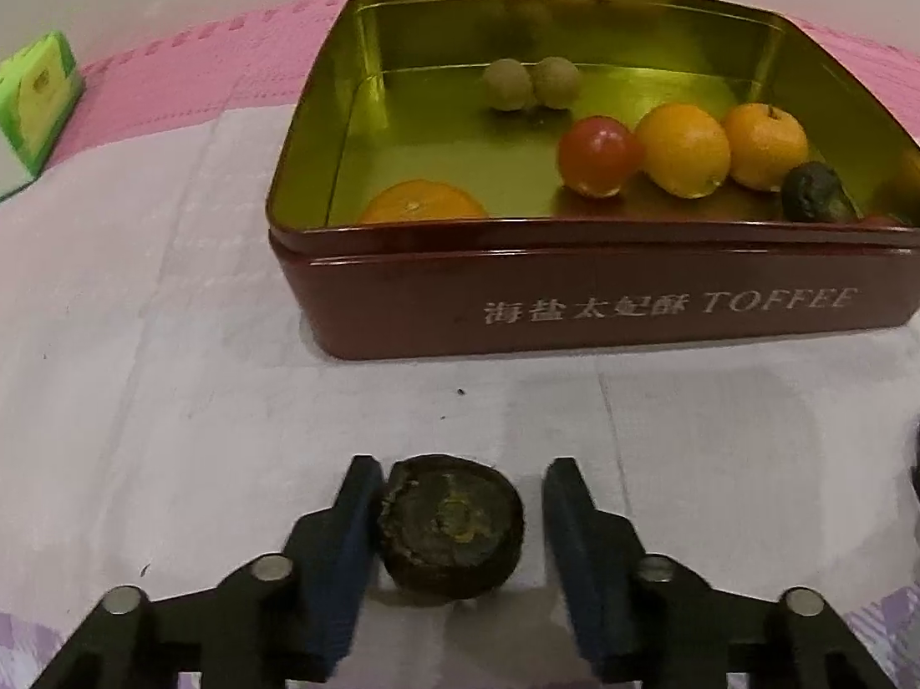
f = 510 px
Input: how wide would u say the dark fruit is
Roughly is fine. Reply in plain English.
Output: I'd estimate 3 centimetres.
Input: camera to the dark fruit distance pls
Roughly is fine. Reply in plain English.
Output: Somewhere near 10 centimetres.
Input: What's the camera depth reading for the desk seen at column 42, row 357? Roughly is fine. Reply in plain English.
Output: Its depth is about 15 centimetres.
